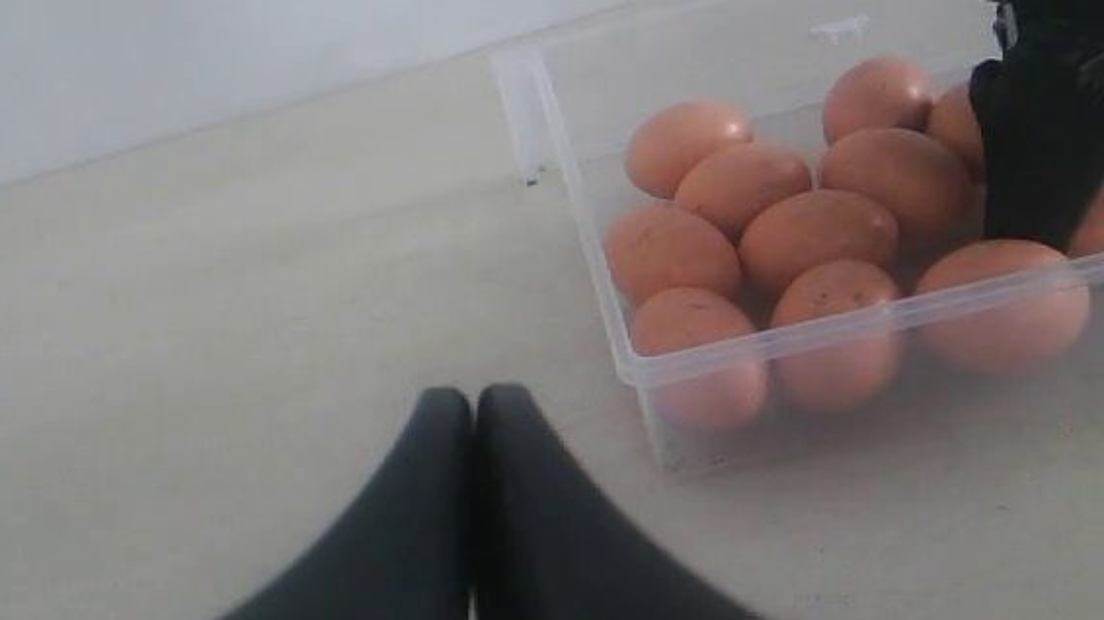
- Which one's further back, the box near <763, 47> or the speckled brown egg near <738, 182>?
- the box
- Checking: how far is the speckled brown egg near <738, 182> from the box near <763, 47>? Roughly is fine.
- roughly 12 centimeters
